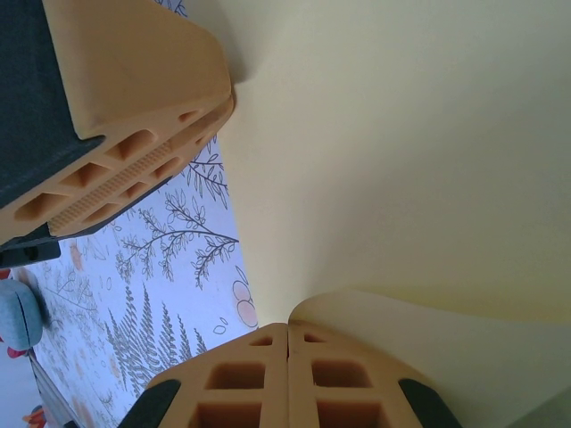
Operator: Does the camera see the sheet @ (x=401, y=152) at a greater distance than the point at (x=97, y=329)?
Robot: no
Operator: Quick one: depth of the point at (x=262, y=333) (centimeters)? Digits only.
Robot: 8.3
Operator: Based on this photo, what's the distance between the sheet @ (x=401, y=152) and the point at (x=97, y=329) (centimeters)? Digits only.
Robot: 25.6
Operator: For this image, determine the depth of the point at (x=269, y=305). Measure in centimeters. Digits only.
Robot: 10.8
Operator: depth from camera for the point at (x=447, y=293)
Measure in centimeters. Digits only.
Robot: 6.9
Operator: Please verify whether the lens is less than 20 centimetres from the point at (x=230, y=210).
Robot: yes
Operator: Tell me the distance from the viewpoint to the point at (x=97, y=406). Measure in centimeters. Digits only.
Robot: 30.3
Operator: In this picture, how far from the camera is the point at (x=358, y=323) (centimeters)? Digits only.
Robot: 8.6
